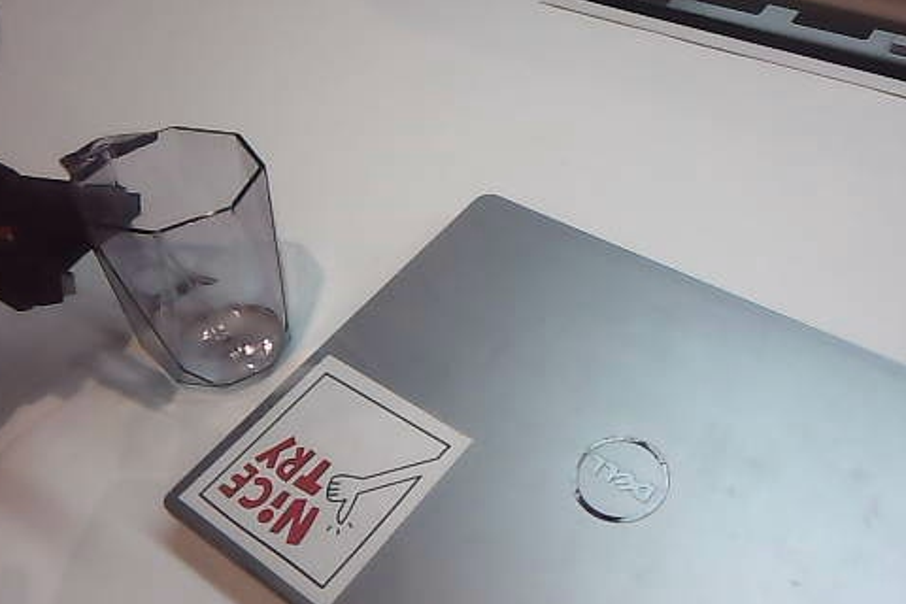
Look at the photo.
Query: For the cup at <191, 267> to reach the location of the laptop at <769, 563>, what distances along the camera's left/right, up/down and forward/back are needed? [m] Roughly is fine.
Result: 0.24 m right, then 0.12 m down, then 0.04 m back
Query: With the cup as the reference, is the white sticker to its left or right in the image?
Result: Right
Query: Is the white sticker narrower than 0.13 m or not? Answer yes or no.
Result: Yes
Query: Looking at the frame, which way is the laptop from the white sticker, up or down?
Result: Down
